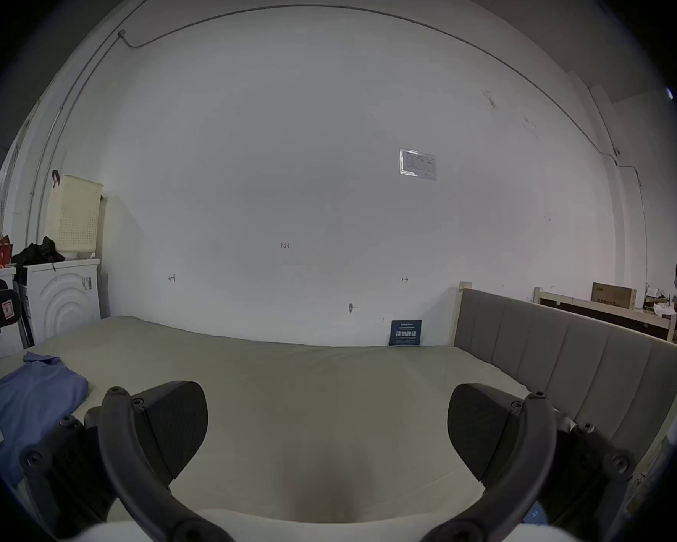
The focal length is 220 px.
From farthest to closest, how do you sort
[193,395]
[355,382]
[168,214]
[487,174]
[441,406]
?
[487,174], [168,214], [355,382], [441,406], [193,395]

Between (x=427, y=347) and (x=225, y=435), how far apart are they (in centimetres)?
99.4

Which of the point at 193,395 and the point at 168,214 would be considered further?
the point at 168,214

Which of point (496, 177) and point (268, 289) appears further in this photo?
point (496, 177)

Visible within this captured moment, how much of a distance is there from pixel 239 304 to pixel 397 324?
0.817 m

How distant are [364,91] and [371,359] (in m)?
1.438

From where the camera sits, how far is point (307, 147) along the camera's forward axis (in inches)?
38.79

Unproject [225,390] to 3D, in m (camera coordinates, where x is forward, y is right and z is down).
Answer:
(0.521, -0.334, 0.354)

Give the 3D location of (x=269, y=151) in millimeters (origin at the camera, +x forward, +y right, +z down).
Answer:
(963, -348, -611)

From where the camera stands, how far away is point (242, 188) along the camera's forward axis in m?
0.963

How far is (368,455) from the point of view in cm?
34.9

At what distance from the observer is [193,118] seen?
0.887m

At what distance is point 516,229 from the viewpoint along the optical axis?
1.159 m

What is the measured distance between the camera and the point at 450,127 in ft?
3.499

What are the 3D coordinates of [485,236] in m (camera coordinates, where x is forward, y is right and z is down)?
(1.131, 0.904, -0.218)

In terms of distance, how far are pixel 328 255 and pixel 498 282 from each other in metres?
1.103

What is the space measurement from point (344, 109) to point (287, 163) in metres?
0.460

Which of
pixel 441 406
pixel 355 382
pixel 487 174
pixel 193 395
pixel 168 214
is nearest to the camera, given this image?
pixel 193 395

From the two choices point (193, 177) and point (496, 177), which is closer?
point (193, 177)

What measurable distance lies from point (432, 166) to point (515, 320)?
35.41 inches

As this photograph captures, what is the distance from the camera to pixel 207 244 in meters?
0.963

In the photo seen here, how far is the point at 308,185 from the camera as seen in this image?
1002 millimetres

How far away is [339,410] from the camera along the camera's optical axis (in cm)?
51.1
